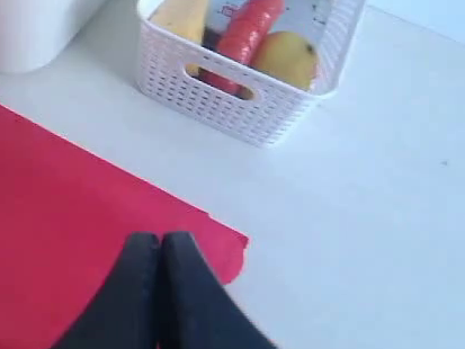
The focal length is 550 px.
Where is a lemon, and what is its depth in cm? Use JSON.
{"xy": [288, 56], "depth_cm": 41.1}
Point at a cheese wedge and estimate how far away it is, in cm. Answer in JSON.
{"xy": [181, 18], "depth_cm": 39.5}
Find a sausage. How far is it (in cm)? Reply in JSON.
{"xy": [249, 28], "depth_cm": 40.6}
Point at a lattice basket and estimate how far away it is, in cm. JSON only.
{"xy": [249, 86], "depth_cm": 37.6}
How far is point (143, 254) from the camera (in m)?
0.103
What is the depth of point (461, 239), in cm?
42.2
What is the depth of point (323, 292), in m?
0.383
